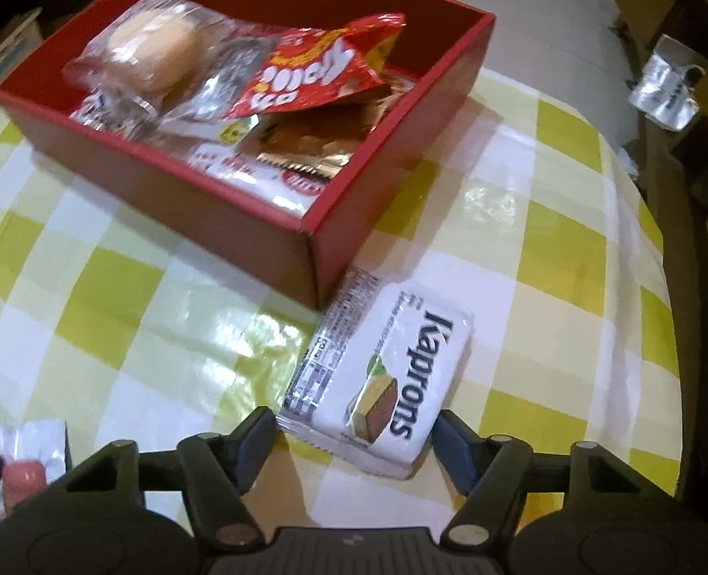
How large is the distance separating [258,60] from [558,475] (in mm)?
247

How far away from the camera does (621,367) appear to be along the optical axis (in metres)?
0.179

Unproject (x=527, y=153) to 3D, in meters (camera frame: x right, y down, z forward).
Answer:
(0.107, -0.086, 0.219)

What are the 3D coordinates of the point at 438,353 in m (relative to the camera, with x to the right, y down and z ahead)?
(0.033, 0.025, 0.151)

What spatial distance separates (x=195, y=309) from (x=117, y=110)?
15.9cm

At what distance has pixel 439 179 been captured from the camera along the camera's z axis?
20.6 centimetres

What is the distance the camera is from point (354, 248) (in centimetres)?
17.2

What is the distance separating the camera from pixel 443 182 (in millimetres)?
205

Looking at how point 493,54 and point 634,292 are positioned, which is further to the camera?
point 493,54

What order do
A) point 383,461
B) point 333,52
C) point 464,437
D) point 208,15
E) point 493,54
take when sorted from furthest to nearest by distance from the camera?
point 493,54 > point 208,15 > point 333,52 > point 383,461 > point 464,437

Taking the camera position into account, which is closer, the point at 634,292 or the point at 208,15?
the point at 208,15

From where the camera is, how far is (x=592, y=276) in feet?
0.612

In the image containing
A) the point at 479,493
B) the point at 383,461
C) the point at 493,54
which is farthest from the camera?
the point at 493,54

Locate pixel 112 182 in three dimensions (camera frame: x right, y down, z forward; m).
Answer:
(-0.127, -0.059, 0.176)

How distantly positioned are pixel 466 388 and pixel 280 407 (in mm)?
79

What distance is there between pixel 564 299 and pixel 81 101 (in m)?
0.366

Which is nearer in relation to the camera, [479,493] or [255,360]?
[479,493]

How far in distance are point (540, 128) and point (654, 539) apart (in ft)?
0.835

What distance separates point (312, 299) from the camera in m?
0.161

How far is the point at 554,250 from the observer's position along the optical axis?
0.191 meters

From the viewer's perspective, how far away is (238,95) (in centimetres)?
20.2

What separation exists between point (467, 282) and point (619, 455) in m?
0.129

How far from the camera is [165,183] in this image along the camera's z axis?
134mm
